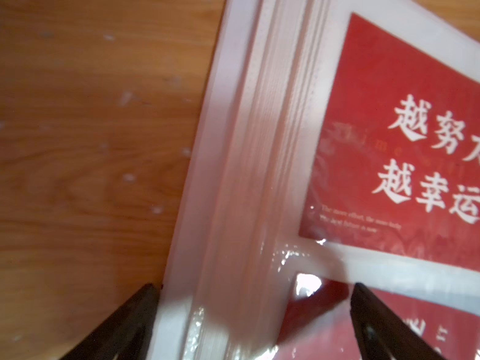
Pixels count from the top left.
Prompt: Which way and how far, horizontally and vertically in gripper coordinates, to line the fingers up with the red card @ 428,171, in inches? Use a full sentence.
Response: The in-plane displacement from the gripper axis to the red card @ 428,171 amounts to 3.6 inches right and 1.7 inches up.

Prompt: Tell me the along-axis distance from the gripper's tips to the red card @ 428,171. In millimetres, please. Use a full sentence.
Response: Projected onto the approach axis, the distance from the fingertips to the red card @ 428,171 comes to 34 millimetres.

